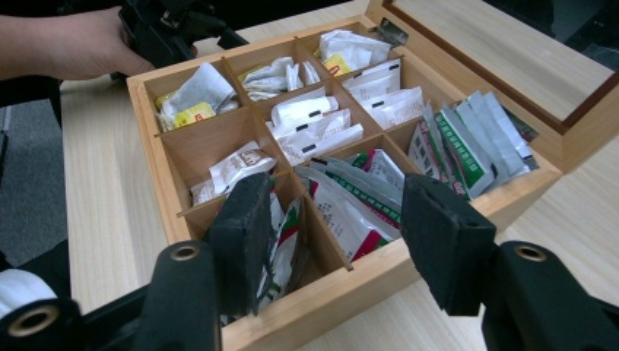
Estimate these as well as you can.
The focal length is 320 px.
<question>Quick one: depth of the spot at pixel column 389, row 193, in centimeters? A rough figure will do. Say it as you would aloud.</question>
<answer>Eighteen centimetres</answer>
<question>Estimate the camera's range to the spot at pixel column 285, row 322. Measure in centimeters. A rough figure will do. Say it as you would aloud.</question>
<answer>Fifteen centimetres</answer>
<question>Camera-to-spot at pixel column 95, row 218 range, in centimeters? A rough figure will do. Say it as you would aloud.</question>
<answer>Twenty-six centimetres</answer>
